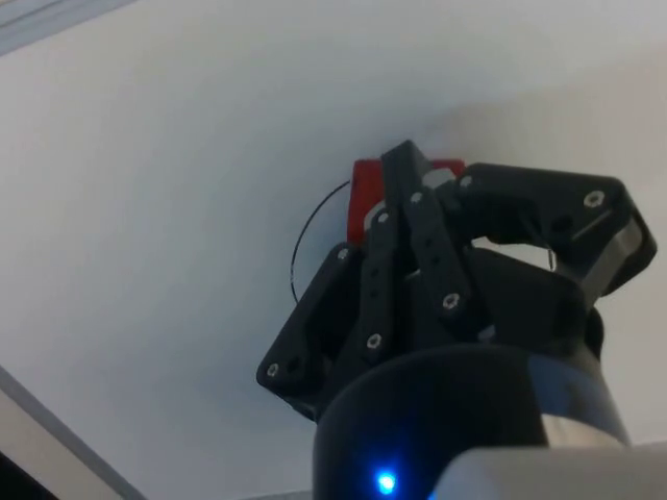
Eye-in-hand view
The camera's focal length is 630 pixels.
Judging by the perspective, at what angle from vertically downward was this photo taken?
approximately 41 degrees

